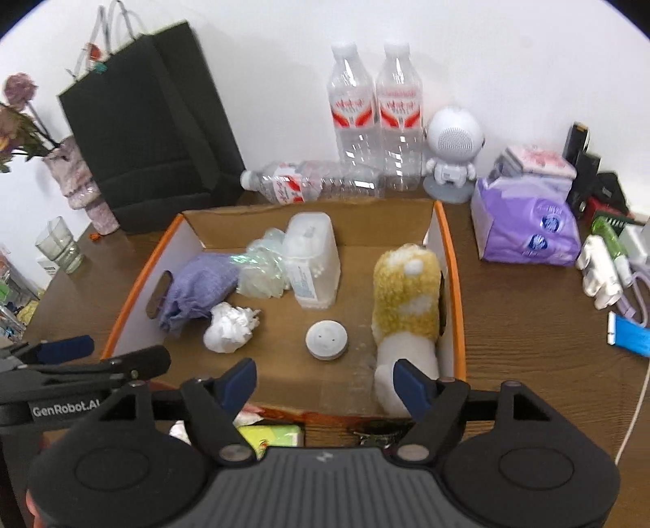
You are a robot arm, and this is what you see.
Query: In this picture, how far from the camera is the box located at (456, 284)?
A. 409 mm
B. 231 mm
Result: B
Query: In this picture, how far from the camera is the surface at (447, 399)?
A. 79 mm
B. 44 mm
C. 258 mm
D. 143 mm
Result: A
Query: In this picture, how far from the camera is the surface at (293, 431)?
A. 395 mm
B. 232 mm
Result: B
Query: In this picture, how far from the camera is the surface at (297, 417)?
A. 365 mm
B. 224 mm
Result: B
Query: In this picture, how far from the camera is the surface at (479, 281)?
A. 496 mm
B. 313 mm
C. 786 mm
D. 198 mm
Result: B
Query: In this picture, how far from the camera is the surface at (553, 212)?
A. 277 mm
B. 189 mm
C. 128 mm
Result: A
